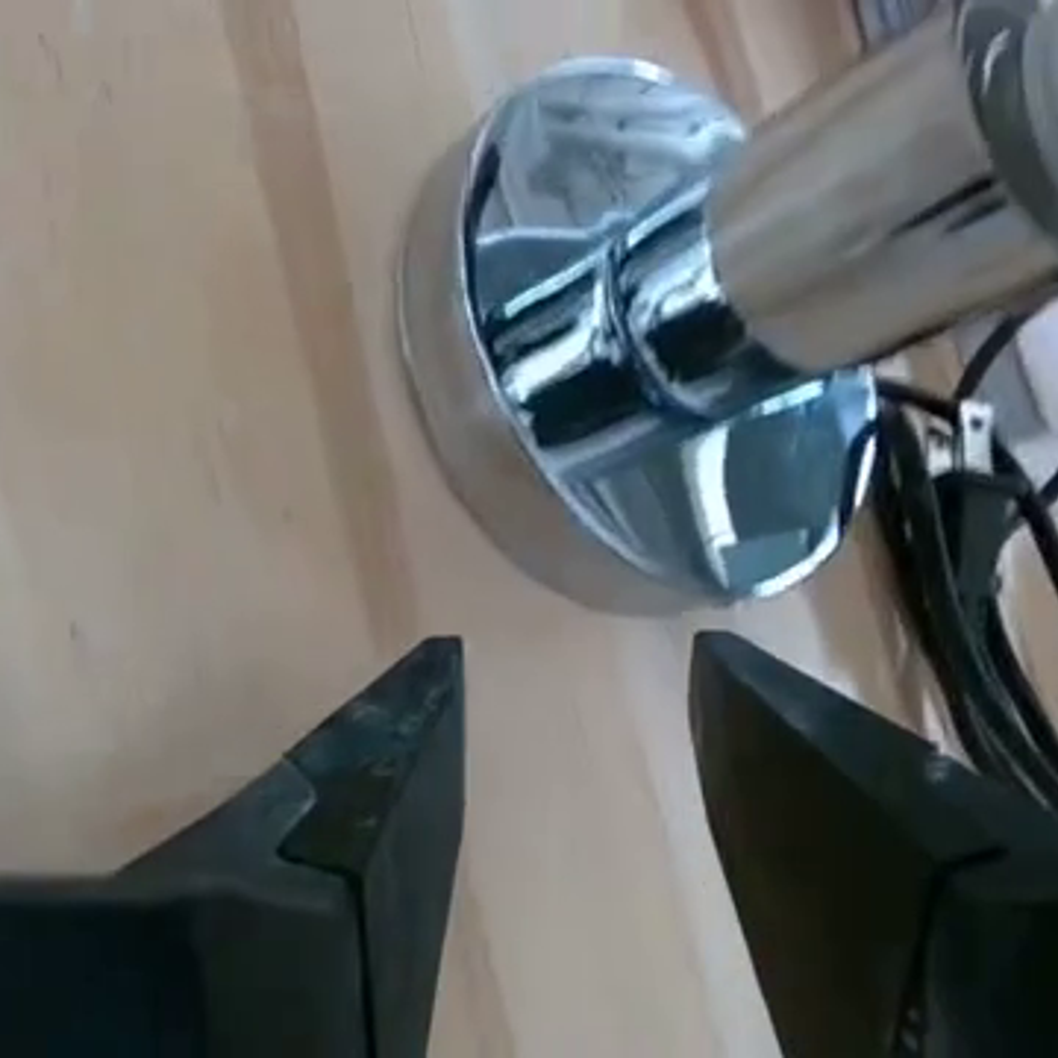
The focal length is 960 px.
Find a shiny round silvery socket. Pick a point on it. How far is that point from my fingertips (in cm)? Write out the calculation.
Where the fingertips would meet: at (586, 690), depth ≈ 10.9 cm
Shiny round silvery socket: at (659, 483), depth ≈ 15.1 cm
Ahead = object depth − fingertip depth = 15.1 − 10.9 = 4.2 cm
Right of the fingertips ≈ 1.6 cm
Down from the fingertips ≈ -2.6 cm
Straight-line distance = √(ahead² + right² + down²) = √(4.2² + 1.6² + (-2.6)²) = 5.2 cm
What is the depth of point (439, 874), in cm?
8.5
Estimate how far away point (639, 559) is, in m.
0.15
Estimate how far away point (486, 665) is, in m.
0.15
